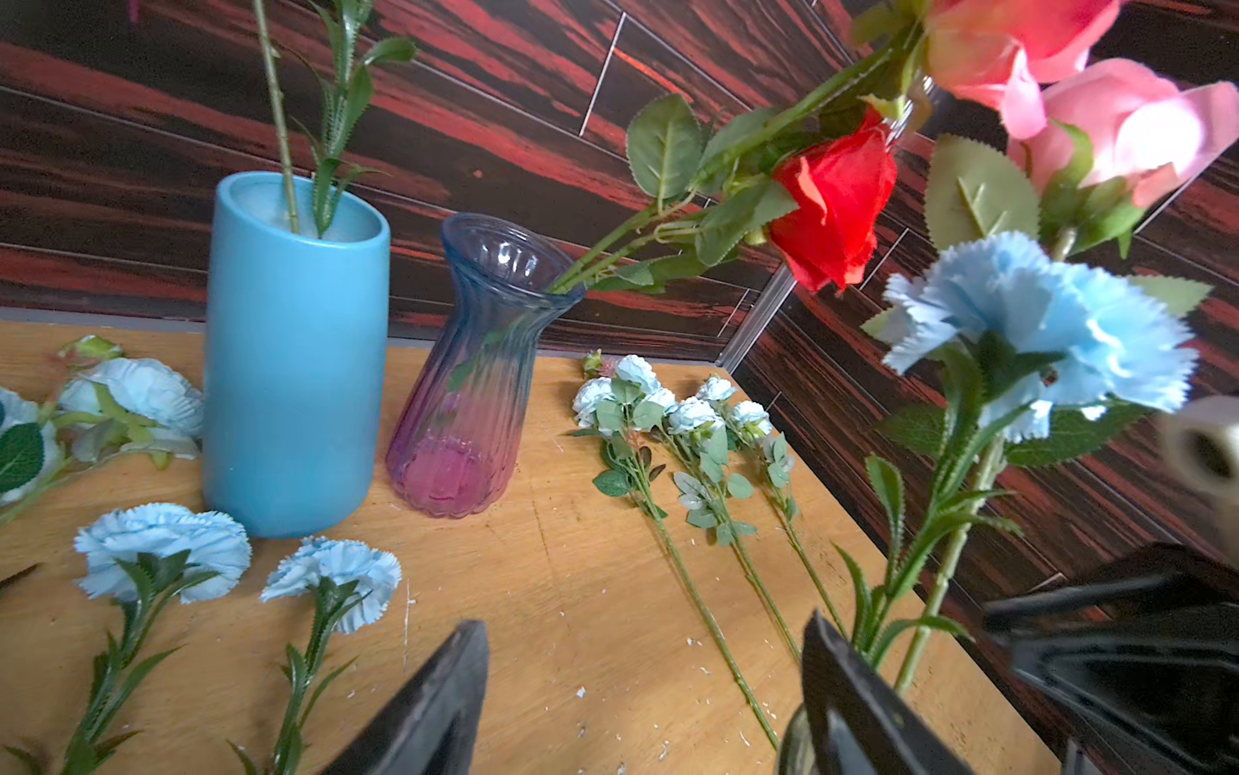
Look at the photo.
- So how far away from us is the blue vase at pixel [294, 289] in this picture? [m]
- Around 0.213 metres.
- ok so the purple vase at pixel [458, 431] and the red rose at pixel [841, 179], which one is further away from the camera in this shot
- The purple vase.
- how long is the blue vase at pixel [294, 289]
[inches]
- Around 8.6 inches.
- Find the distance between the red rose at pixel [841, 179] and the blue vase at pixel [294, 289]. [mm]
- Around 257 millimetres.
